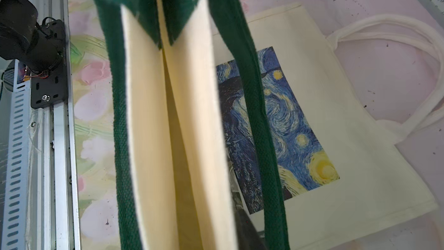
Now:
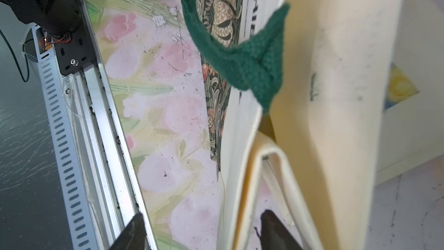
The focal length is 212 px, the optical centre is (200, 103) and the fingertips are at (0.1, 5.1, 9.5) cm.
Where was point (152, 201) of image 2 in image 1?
[89, 249]
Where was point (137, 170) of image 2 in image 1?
[81, 214]
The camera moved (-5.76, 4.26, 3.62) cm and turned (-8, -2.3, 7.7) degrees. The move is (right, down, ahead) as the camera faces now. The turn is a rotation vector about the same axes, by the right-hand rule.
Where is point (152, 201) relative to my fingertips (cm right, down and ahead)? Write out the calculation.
Match in image 1: (89, 249)
Lens distortion: small, but non-square pixels can throw off triangulation
Estimated depth ~ 32.4 cm
Right of the camera ~ -7.4 cm
Down from the camera ~ 14.0 cm
From the fingertips = (right, down, depth) - fingertips = (-7.4, 14.0, 32.4) - (0.1, 5.1, 9.5) = (-7.5, 8.9, 22.9) cm
Would closing now pinch that exact spot? no
